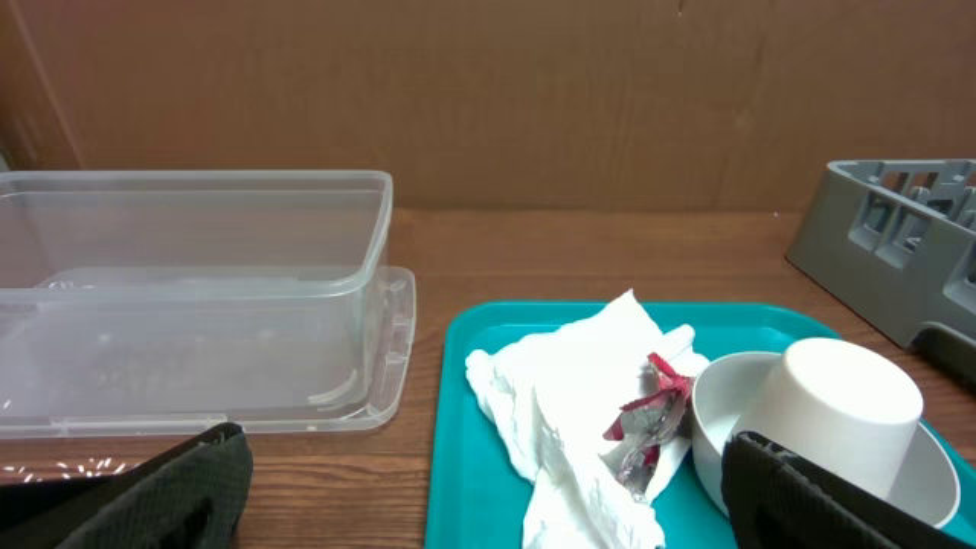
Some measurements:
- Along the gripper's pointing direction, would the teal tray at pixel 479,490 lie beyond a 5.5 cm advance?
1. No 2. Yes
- 2
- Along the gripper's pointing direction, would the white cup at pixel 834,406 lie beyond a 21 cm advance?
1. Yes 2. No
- 2
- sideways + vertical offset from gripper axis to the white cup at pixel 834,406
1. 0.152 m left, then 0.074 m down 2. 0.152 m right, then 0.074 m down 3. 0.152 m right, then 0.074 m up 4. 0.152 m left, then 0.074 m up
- 2
